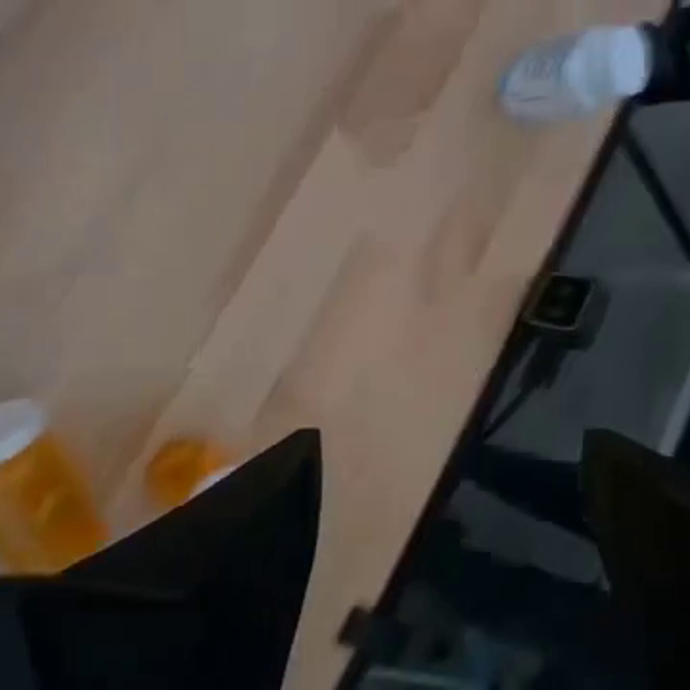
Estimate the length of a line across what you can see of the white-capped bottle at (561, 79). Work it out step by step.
True size: about 9.6 cm
Edges: (500, 99), (650, 52)
Apparent size = sqrt((650 - 500)^2 + (99 - 52)^2) = 157 px
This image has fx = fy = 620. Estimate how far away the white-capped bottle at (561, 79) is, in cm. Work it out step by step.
Depth = focal length * true size / apparent size = 620 * 9.6 / 157 = 37.9 cm
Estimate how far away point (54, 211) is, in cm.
26.2
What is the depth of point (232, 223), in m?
0.31
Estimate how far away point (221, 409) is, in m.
0.32
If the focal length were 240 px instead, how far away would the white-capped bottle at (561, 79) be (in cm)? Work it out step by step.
Depth = focal length * true size / apparent size = 240 * 9.6 / 157 = 14.7 cm
